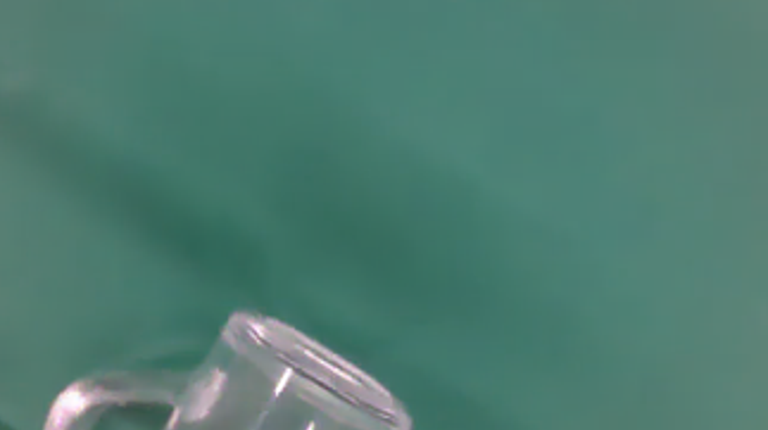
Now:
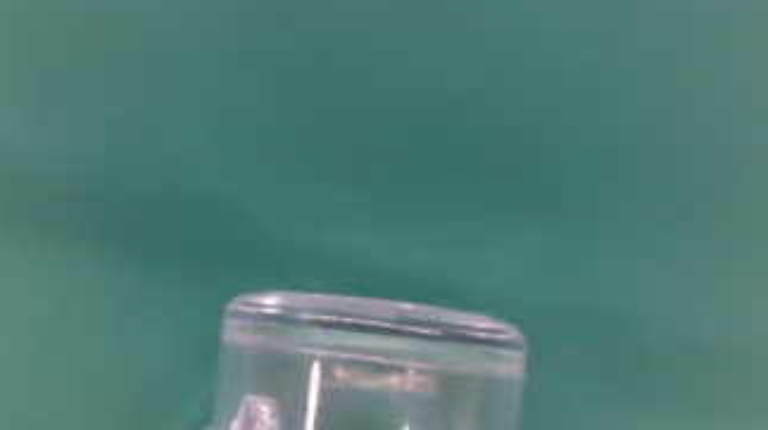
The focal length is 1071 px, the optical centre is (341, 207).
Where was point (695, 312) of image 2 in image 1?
[527, 415]
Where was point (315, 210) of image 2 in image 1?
[305, 251]
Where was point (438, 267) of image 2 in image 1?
[374, 322]
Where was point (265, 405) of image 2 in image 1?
[224, 377]
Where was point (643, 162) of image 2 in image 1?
[536, 308]
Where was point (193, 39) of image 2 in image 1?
[269, 100]
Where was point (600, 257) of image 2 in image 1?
[482, 357]
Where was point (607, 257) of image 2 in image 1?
[487, 359]
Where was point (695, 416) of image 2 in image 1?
out of view
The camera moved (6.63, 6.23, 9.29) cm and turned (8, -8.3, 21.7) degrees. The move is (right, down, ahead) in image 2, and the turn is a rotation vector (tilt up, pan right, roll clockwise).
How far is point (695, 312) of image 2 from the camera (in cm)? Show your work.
In image 1: (527, 415)
Lens distortion: small
With the camera's turn undone = (527, 415) rotated by (-8, 8.3, -21.7) degrees = (797, 462)
Disparity in y = 462 - 312 = 150 px
Pixels from centre = 462 - 207 = 255 px
Depth = (focal length · move down - pixels from centre · move ahead) / disparity = (1071 · 6.23 - 255 · 9.29) / 150 = (6672.33 - 2368.95) / 150 = 4303.38 / 150 = 28.7 cm
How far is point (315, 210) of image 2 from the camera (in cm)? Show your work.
In image 1: (305, 251)
Lens distortion: small
With the camera's turn undone = (305, 251) rotated by (-8, 8.3, -21.7) degrees = (506, 381)
Disparity in x = 506 - 315 = 191 px
Pixels from centre = 506 - 341 = 165 px
Depth = (focal length · move right - pixels from centre · move ahead) / disparity = (1071 · 6.63 - 165 · 9.29) / 191 = (7100.73 - 1532.85) / 191 = 5567.88 / 191 = 29.2 cm
